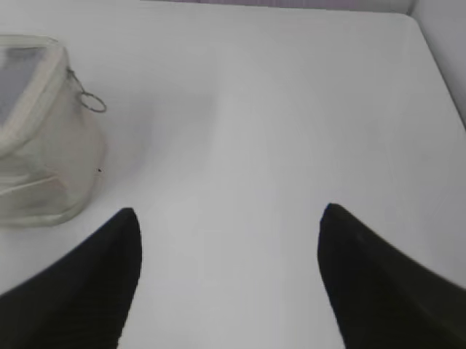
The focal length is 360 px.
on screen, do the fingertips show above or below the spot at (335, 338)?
above
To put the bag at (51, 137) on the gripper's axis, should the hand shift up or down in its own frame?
down
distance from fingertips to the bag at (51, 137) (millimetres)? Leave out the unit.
240
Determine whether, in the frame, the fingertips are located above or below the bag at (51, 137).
below
